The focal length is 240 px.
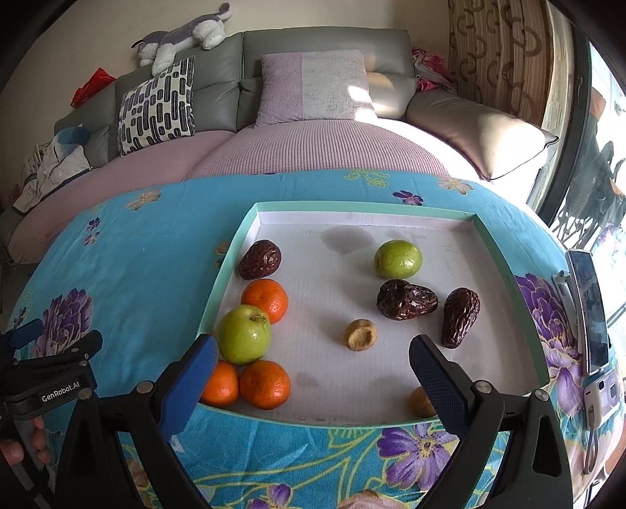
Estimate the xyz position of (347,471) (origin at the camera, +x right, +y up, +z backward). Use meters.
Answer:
(0.024, -0.137, -0.118)

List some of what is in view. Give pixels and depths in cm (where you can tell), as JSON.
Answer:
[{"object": "round green fruit", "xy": [397, 259], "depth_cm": 20.8}, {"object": "small tan fruit", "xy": [420, 403], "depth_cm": 13.7}, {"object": "blue floral cloth", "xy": [148, 255], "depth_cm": 27.7}, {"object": "shallow teal-rimmed tray", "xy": [363, 206], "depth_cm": 27.7}, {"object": "dark wrinkled date", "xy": [259, 259], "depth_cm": 22.2}, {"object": "phone", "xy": [589, 309]}]

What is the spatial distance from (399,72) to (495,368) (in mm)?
1157

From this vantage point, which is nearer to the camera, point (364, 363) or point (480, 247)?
point (364, 363)

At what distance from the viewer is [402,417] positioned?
0.143 meters

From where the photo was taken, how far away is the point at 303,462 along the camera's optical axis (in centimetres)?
12.4

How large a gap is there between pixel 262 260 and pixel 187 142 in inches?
29.66

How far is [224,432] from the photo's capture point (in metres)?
0.139

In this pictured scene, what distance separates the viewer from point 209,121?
80.9 cm

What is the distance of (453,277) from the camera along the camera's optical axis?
229mm

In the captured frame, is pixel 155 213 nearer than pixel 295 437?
No

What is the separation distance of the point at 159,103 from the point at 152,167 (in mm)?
395

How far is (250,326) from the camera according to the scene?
15.2 centimetres

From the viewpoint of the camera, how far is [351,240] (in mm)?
272

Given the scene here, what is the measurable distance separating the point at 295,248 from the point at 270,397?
0.548 ft

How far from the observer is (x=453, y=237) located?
10.70 inches

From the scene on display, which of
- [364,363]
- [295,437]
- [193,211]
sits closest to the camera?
[295,437]

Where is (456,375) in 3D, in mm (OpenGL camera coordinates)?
(53, -39, -70)
